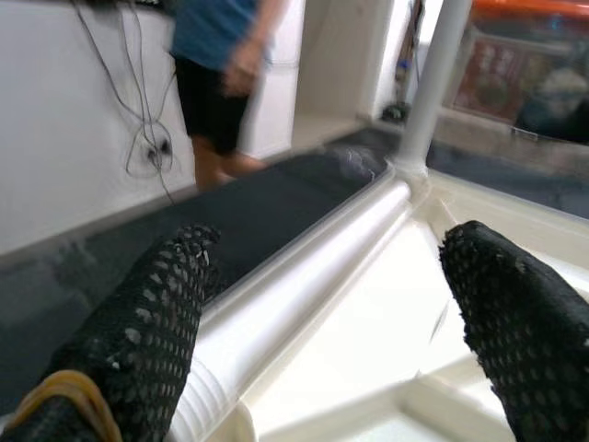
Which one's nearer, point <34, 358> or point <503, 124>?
point <34, 358>
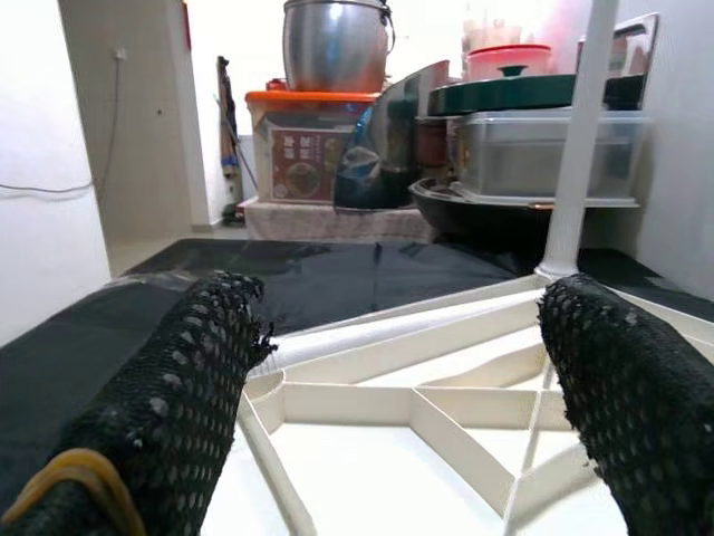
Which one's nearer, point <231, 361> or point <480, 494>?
point <231, 361>
